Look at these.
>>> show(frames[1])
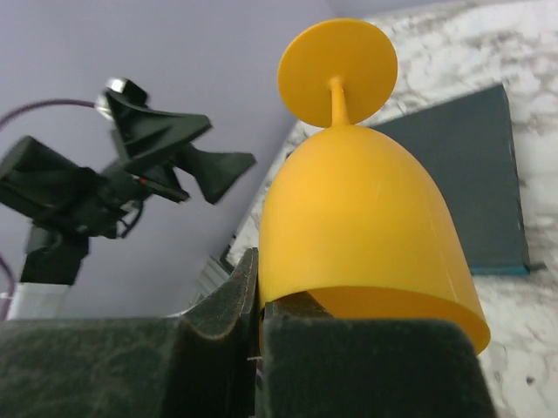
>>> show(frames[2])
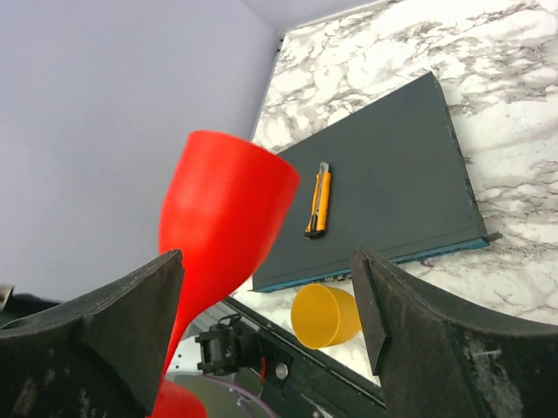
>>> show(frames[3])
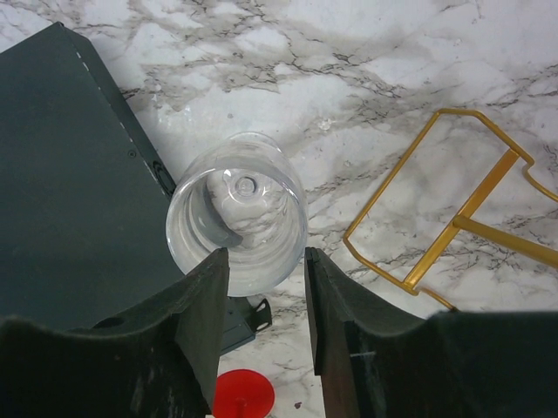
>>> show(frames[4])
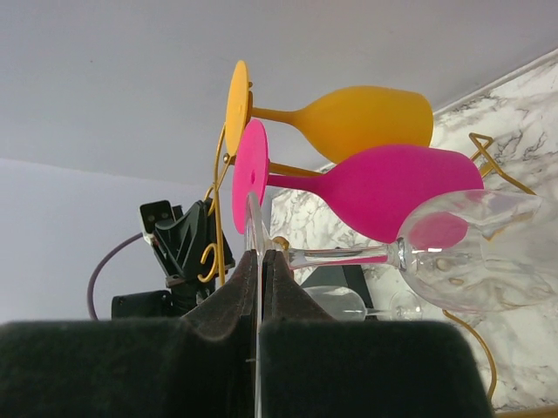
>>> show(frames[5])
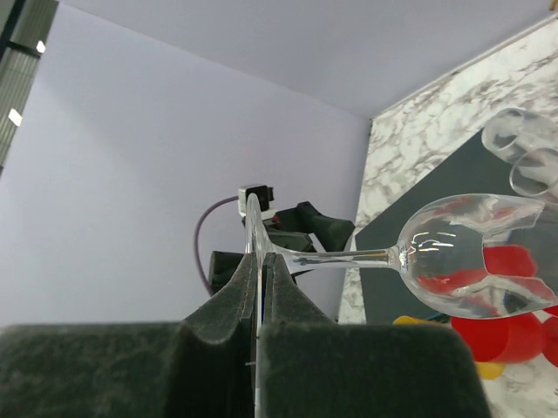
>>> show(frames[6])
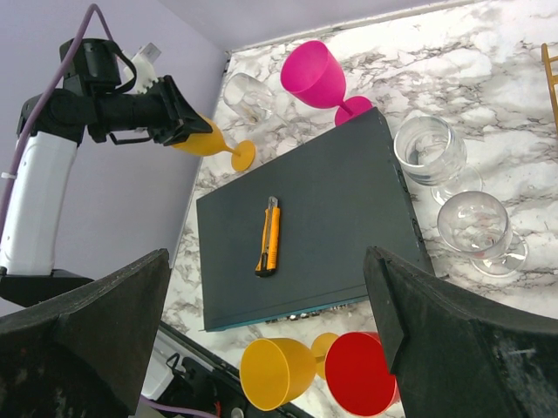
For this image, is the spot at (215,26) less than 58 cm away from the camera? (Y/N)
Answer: N
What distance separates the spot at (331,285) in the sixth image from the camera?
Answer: 53.2 cm
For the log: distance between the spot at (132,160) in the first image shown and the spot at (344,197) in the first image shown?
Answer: 25.9 cm
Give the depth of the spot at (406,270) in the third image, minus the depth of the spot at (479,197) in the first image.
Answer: -13.8 cm
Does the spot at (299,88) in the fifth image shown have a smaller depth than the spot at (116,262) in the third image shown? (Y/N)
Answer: N
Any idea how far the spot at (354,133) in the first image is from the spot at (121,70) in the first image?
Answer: 68.2 cm
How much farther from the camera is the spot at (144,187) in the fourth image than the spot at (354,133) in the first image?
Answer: 88.9 cm
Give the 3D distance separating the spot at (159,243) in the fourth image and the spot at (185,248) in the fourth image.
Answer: 5.3 cm
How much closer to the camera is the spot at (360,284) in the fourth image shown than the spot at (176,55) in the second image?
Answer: 17.1 cm
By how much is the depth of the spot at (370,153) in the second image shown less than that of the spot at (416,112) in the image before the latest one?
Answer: 30.7 cm
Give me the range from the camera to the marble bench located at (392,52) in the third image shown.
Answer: 29.7 cm
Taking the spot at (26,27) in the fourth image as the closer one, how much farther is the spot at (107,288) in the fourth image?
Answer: 51.6 cm
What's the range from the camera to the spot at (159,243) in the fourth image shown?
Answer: 40.2 cm
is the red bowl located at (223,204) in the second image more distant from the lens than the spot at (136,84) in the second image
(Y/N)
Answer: N
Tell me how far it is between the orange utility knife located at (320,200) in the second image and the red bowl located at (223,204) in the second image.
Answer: 44.5 cm
